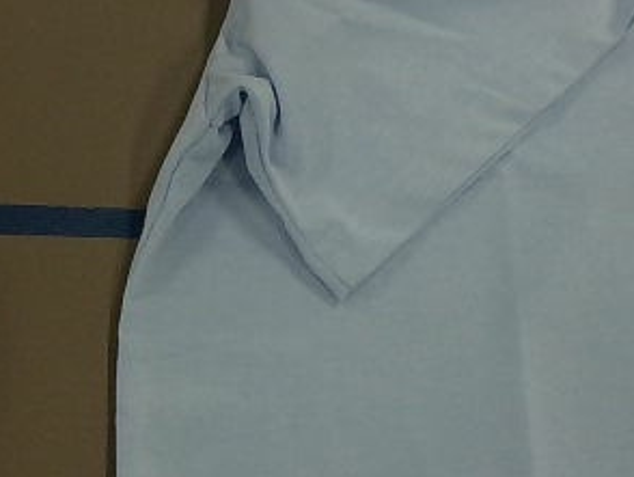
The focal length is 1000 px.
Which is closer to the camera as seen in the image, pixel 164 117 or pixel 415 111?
pixel 164 117

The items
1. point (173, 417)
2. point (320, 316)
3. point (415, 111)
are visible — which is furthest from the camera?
point (415, 111)

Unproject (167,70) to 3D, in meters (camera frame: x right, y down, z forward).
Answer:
(-0.053, -0.059, 0.350)

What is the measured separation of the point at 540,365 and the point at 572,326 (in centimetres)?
2.1

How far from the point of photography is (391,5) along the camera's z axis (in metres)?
0.381

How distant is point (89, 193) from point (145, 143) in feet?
0.086

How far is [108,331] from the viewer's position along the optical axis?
0.321 metres

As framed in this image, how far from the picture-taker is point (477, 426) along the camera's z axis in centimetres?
34.8

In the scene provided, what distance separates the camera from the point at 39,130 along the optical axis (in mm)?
331

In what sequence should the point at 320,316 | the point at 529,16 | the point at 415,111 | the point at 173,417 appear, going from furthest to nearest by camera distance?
the point at 529,16 > the point at 415,111 > the point at 320,316 > the point at 173,417

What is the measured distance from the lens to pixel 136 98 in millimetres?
344

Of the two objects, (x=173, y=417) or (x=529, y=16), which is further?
(x=529, y=16)

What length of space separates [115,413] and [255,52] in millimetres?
133

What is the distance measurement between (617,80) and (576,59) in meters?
0.019

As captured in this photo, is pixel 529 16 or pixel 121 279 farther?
pixel 529 16

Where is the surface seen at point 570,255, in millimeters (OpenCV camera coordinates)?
(94, 6, 375)

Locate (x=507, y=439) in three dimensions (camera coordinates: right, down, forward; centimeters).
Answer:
(6.6, 6.9, 34.9)

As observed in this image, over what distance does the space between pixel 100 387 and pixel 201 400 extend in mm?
32

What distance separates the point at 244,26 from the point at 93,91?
59 mm

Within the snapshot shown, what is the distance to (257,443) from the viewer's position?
32.4 cm

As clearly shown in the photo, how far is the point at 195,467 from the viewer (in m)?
0.317

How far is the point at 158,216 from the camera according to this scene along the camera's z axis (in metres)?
0.329

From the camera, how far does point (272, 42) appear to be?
35.9cm
